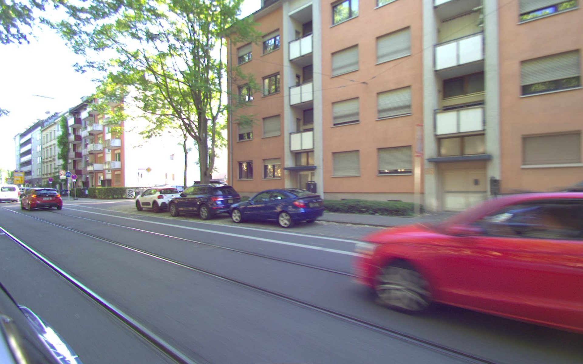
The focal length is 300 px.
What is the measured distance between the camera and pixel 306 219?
35.1 ft

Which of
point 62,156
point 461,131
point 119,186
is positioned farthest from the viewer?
point 62,156

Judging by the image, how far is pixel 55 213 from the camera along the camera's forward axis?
18.4m

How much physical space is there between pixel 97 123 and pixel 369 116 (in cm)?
4346

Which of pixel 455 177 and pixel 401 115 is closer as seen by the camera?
pixel 455 177

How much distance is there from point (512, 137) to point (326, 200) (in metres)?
9.38

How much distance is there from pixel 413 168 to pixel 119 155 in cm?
3971

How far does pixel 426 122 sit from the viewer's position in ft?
45.9

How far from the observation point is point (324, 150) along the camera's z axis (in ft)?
59.2

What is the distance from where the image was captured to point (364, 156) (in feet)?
53.7

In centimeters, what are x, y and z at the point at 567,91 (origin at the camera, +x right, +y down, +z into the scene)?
(1022, -319, 1106)

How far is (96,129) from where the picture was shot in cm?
4248

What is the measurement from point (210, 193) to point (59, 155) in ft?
182

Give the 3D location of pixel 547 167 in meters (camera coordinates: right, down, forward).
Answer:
(9.93, -0.48, 11.53)

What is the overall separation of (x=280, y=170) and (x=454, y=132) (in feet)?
36.4

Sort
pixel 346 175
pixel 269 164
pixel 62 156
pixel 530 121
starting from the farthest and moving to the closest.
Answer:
pixel 62 156, pixel 269 164, pixel 346 175, pixel 530 121

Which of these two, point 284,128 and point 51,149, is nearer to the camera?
point 284,128

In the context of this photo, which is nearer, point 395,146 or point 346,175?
point 395,146

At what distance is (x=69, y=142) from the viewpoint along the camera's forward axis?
51.8 metres

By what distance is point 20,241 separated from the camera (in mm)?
8662

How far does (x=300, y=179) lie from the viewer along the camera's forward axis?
19.7 meters

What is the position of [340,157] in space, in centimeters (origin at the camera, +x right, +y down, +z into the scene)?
(310, -132, 1750)

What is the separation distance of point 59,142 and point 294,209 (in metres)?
60.0
